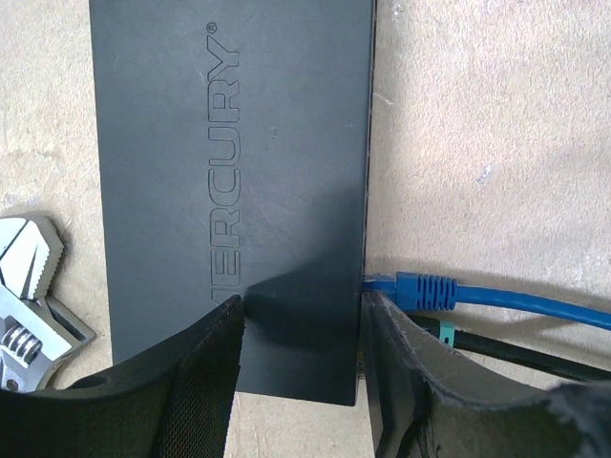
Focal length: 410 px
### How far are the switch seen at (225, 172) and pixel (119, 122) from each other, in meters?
Around 0.042m.

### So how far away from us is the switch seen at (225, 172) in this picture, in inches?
It's about 5.7in away.

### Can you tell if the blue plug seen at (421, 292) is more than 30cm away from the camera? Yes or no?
no

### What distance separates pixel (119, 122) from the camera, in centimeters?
It's about 14.8cm away.

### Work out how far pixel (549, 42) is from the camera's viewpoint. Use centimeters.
13.7cm from the camera.

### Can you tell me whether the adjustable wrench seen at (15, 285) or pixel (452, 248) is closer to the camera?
Should be pixel (452, 248).

